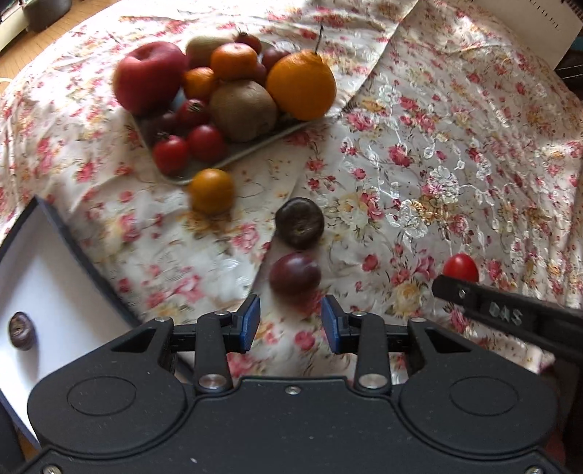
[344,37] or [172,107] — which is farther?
[344,37]

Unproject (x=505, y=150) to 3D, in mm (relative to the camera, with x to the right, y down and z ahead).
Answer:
(322, -134, 307)

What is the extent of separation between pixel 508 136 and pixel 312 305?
0.445 metres

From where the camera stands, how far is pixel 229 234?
0.218 meters

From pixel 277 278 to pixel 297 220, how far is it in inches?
1.83

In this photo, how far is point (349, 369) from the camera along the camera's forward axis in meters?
0.192

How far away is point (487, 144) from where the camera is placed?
293 millimetres

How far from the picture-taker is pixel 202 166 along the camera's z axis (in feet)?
0.729

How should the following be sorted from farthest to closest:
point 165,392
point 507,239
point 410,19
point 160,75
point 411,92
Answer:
point 410,19
point 411,92
point 507,239
point 160,75
point 165,392

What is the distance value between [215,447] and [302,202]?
0.186 meters

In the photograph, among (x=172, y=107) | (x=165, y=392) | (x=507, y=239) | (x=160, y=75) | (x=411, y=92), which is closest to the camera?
(x=165, y=392)

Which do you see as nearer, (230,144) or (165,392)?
(165,392)

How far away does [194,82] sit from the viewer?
8.30 inches

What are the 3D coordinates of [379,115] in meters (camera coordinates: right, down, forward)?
(0.092, -0.133, 0.266)

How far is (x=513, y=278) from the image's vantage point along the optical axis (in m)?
0.248

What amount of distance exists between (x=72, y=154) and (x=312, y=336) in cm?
29.9

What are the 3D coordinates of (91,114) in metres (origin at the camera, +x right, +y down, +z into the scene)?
(-0.225, -0.137, 0.215)

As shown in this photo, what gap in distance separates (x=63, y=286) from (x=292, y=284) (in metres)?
0.230

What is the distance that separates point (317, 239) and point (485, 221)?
0.677 feet

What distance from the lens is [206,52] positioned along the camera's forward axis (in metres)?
0.211

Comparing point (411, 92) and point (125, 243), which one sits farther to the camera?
point (411, 92)

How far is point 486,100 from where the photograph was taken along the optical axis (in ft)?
1.199

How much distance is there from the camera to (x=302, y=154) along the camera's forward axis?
0.247 meters
